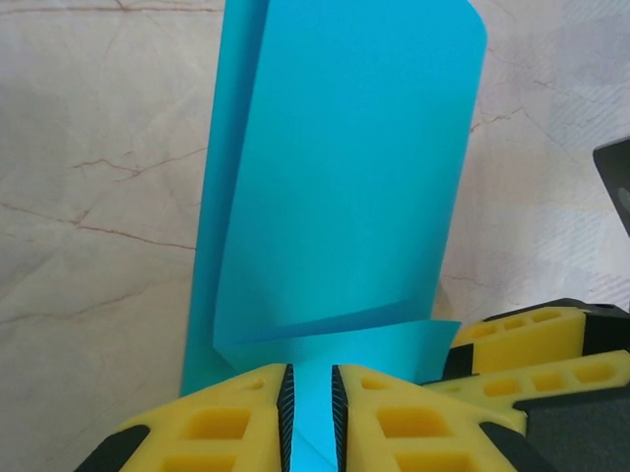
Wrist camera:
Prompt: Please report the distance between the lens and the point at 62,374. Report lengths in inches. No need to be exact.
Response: 3

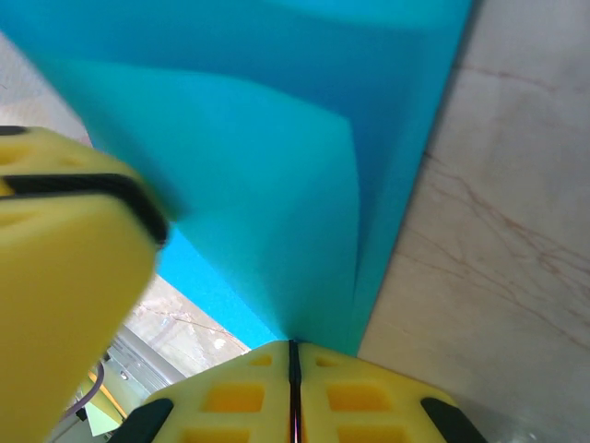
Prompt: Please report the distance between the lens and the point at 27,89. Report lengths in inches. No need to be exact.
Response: 5

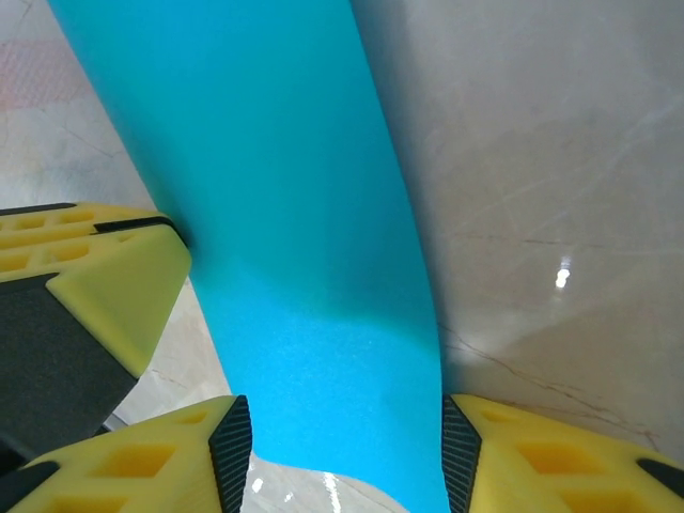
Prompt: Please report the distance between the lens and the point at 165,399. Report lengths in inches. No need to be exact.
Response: 9

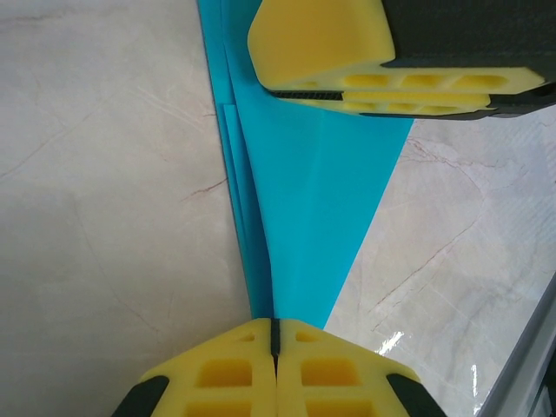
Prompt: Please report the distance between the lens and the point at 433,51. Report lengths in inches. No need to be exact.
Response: 2

